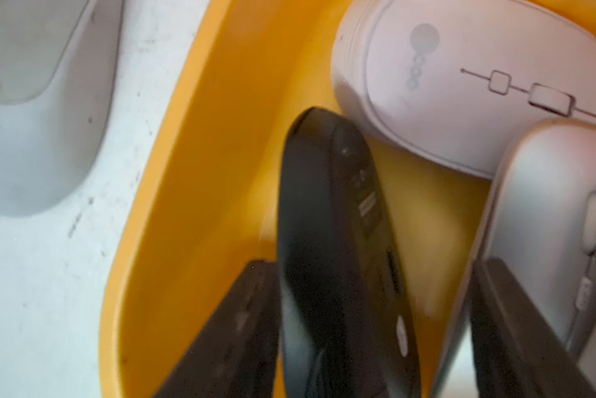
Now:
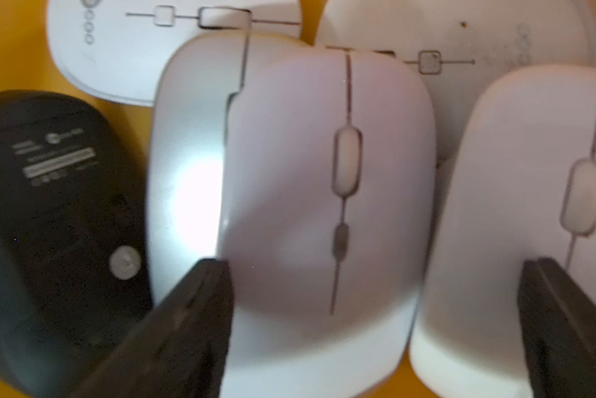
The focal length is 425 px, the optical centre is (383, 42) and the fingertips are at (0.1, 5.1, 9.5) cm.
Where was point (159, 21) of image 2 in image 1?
[494, 86]
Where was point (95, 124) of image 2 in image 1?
[371, 167]
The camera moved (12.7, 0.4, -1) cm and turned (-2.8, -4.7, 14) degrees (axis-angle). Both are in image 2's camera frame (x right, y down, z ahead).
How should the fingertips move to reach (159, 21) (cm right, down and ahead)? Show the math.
In image 1: (494, 86)
Lens distortion: small
With the camera's turn undone = (494, 86) rotated by (2.8, 4.7, -14) degrees = (537, 33)
Parallax in x = 537 - 159 = 378 px
Pixels from centre = 537 - 383 = 154 px
Depth = (focal length * move right - pixels from centre * move ahead) / parallax = (425 * 12.7 - 154 * (-1)) / 378 = (5397.5 - (-154)) / 378 = 5551.5 / 378 = 14.7 cm
Right of the camera = (x - centre x) * depth / focal length = (159 - 383) * 14.7 / 425 = -7.7 cm
Down from the camera = (y - centre y) * depth / focal length = (21 - 42) * 14.7 / 425 = -0.7 cm
Offset = (right, down, depth) - fingertips = (-7.7, -0.7, 14.7) - (0.1, 5.1, 9.5) = (-7.8, -5.8, 5.2) cm
Between the fingers? no
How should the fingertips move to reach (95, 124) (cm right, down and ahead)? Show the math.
In image 1: (371, 167)
Lens distortion: small
With the camera's turn undone = (371, 167) rotated by (2.8, 4.7, -14) degrees = (433, 140)
Parallax in x = 433 - 95 = 338 px
Pixels from centre = 433 - 383 = 50 px
Depth = (focal length * move right - pixels from centre * move ahead) / parallax = (425 * 12.7 - 50 * (-1)) / 338 = (5397.5 - (-50)) / 338 = 5447.5 / 338 = 16.1 cm
Right of the camera ~ -10.9 cm
Down from the camera ~ 2.9 cm
Offset = (right, down, depth) - fingertips = (-10.9, 2.9, 16.1) - (0.1, 5.1, 9.5) = (-11.0, -2.2, 6.6) cm
Between the fingers? no
